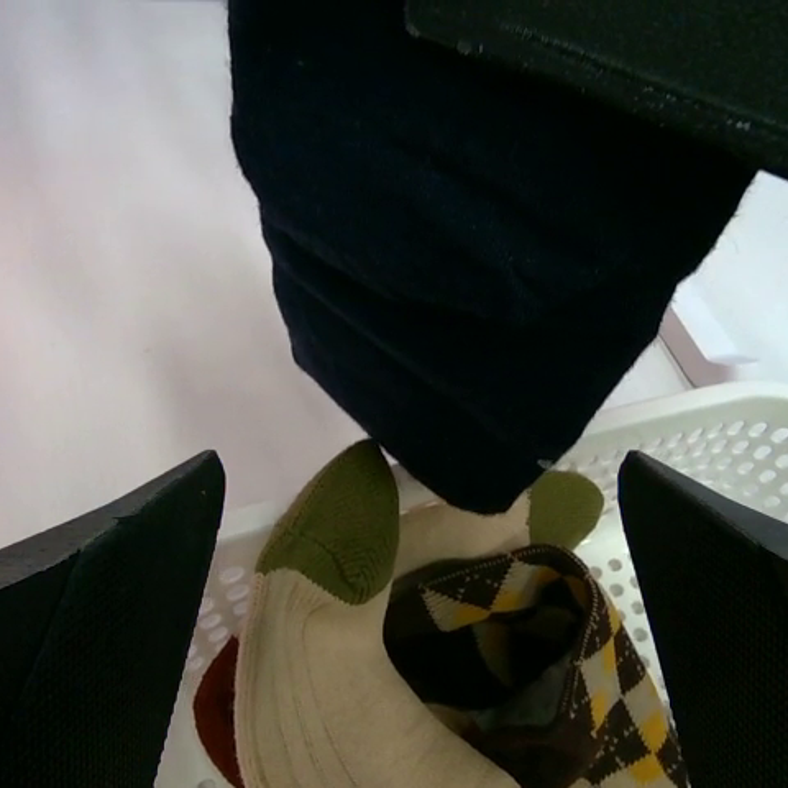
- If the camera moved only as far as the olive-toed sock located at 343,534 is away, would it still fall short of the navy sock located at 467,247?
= no
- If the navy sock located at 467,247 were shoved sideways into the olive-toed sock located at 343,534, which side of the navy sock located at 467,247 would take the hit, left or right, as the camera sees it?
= left
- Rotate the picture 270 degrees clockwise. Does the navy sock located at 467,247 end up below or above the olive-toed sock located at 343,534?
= above
